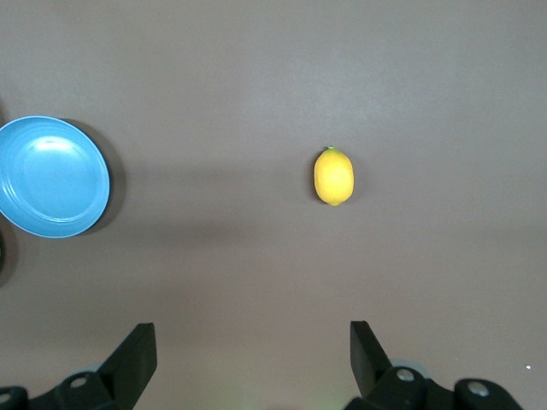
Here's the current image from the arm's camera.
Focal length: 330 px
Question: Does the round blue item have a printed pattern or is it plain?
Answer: It is plain

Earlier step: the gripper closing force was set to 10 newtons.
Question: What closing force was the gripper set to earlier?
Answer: The gripper closing force was set to 10 newtons.

Question: The spot at x=335, y=174 is it farther from camera than the spot at x=158, y=264?
Answer: No.

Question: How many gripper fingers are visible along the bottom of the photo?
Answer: Two

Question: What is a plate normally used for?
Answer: Serving or holding food

Question: Let me know the depth of the yellow lemon near x=334, y=176. (Unit: centimeters)
Answer: Around 49.9 cm.

Question: How far away from the viewer does the blue plate near x=52, y=176 sit? (Unit: centimeters)
Answer: Around 53.9 cm.

Question: Distance from the yellow lemon near x=334, y=176 to the spot at x=492, y=210? (Unit: centimeters)
Answer: Around 29.3 cm.

